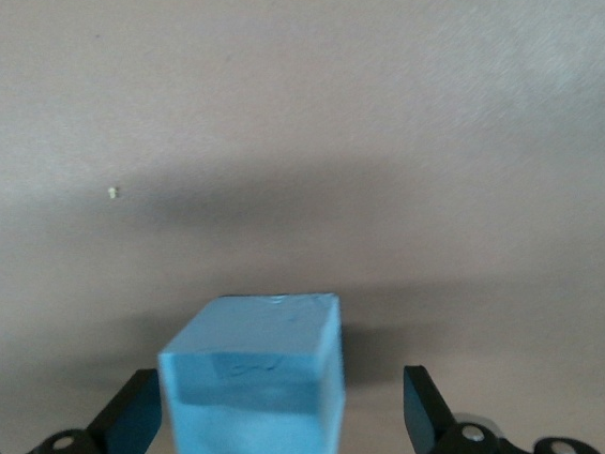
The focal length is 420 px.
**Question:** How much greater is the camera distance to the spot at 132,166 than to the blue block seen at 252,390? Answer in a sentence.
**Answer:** In this image, the spot at 132,166 is behind the blue block seen at 252,390 by roughly 0.061 metres.

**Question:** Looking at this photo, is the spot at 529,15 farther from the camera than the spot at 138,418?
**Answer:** Yes

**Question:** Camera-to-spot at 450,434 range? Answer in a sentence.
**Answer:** In camera coordinates, the spot at 450,434 has a depth of 0.105 metres.

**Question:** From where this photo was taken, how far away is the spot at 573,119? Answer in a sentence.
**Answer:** Seen from the camera, the spot at 573,119 lies at a depth of 0.161 metres.

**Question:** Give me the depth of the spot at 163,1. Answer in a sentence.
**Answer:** The picture puts the spot at 163,1 at a depth of 0.179 metres.

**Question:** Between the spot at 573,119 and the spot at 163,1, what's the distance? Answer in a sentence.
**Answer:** The direct distance between the spot at 573,119 and the spot at 163,1 works out to 0.178 metres.

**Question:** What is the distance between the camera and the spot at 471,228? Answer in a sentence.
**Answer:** Measured from the camera, the spot at 471,228 is 0.177 metres away.

